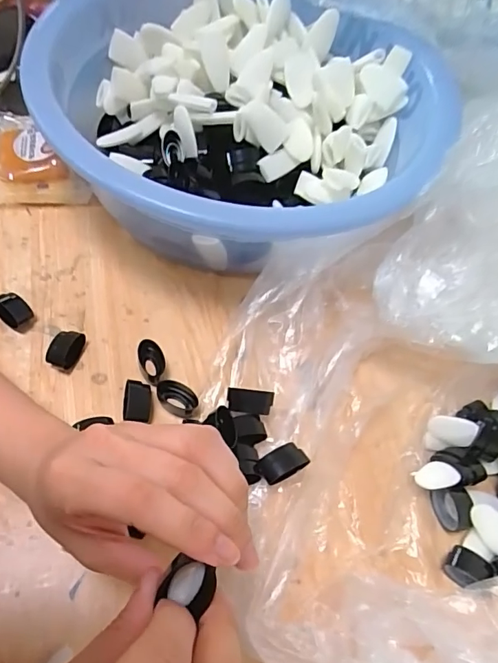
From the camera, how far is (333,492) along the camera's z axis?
32.7cm

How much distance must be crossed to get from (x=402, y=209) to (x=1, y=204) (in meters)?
0.343

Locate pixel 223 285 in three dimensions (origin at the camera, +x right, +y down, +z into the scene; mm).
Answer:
(-27, -37, 433)

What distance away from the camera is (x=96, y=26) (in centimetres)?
46.0

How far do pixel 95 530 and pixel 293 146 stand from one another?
39.5 centimetres

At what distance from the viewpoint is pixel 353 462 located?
35.9 centimetres

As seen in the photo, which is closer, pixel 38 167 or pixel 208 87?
pixel 38 167

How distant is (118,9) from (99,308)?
287 mm

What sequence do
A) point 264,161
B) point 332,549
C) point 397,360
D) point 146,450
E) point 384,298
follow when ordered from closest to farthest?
point 146,450, point 332,549, point 384,298, point 397,360, point 264,161

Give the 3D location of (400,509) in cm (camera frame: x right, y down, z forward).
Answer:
(10.1, 12.6, 32.8)

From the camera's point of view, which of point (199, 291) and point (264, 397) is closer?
point (264, 397)

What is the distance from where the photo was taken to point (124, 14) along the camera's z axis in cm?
47.7

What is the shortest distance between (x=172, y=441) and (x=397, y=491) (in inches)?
8.86

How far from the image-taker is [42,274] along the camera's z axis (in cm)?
39.6

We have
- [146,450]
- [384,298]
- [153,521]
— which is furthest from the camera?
[384,298]

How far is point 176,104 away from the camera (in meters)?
0.464

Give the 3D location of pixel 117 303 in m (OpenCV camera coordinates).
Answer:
(-0.116, -0.021, 0.396)

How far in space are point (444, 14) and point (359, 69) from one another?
8.2 cm

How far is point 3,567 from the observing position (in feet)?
0.845

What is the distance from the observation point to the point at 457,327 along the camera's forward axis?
0.356 metres

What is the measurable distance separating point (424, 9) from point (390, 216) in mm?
279

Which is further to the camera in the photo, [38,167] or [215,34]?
[215,34]

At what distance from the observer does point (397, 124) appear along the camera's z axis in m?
0.482
